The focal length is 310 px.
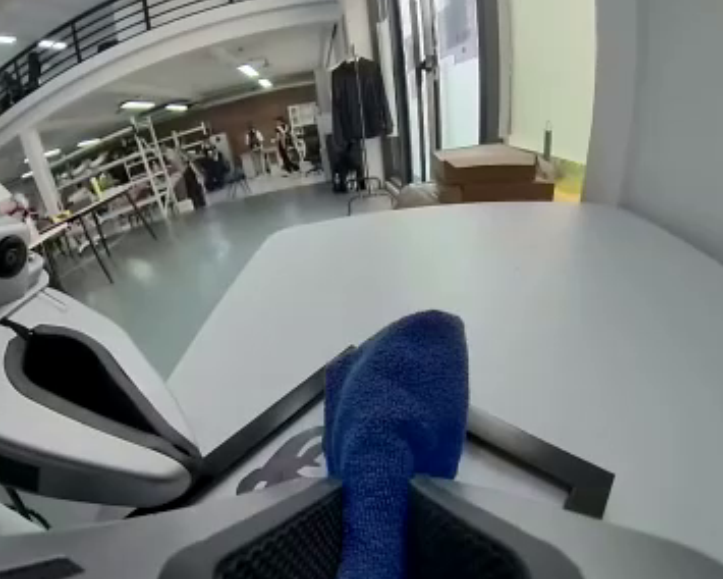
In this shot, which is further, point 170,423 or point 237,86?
point 237,86

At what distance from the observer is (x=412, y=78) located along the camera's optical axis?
2345mm

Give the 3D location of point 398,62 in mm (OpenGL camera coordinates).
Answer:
(306, 2047, -2473)

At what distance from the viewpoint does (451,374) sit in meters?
0.114

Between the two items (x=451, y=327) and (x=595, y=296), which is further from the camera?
(x=595, y=296)

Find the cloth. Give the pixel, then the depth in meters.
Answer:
(394, 396), 0.107 meters

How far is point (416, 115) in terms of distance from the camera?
2.396 m

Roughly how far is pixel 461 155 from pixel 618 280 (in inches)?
20.08

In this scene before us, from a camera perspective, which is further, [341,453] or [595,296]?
[595,296]

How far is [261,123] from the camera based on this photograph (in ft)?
15.200

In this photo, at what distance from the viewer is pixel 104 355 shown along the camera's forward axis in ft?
0.376

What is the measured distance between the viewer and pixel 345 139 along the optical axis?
10.045 feet

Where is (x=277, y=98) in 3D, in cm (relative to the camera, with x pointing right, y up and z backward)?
(-131.8, 301.5, -448.0)

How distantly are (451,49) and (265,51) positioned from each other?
11.977 feet

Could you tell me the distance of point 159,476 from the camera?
0.091 metres

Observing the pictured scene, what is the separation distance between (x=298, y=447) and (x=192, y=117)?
5913mm

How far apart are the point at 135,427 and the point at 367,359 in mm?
101

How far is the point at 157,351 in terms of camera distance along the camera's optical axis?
66.27 inches
